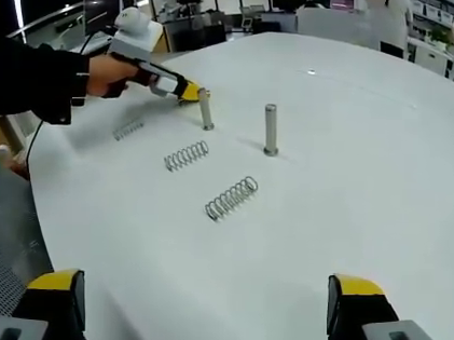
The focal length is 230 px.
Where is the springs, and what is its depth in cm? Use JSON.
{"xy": [186, 155], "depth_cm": 27.5}
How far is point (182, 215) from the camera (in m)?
0.21
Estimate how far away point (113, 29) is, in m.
0.27
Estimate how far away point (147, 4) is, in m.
4.49
